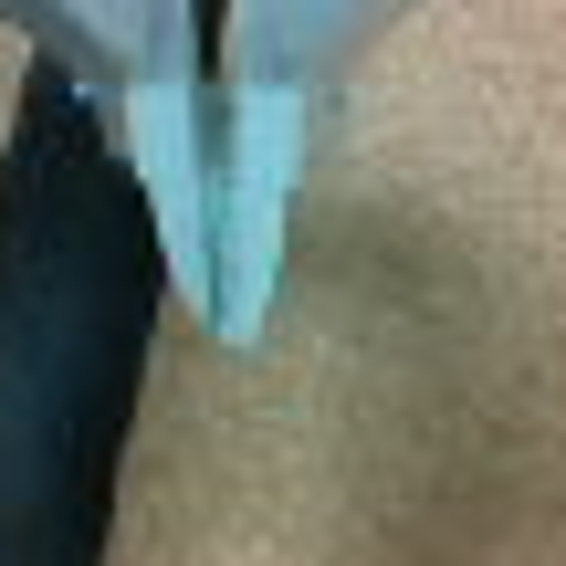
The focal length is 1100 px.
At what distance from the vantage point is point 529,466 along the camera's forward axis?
0.978 ft

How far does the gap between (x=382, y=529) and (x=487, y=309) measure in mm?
70

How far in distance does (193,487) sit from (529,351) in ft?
0.336

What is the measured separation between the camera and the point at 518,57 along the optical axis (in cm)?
35.5

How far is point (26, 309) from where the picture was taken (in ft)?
1.098

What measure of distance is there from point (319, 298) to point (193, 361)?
42mm

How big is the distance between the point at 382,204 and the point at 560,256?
0.183ft

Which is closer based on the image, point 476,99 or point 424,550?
point 424,550

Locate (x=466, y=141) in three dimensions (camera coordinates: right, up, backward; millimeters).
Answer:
(57, 44, -345)

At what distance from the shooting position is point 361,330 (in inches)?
12.79

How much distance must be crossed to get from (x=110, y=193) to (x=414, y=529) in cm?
14.0

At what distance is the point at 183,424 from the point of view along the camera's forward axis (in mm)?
325

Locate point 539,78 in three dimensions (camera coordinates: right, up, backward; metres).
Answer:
(0.081, 0.064, -0.350)

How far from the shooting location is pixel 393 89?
359 millimetres

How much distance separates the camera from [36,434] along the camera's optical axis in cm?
32.2

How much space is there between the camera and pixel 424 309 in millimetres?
324

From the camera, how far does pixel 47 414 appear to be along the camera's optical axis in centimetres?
32.4

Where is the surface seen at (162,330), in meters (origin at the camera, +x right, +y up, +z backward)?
(-0.037, -0.015, -0.338)

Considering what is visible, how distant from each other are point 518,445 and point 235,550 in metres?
0.082
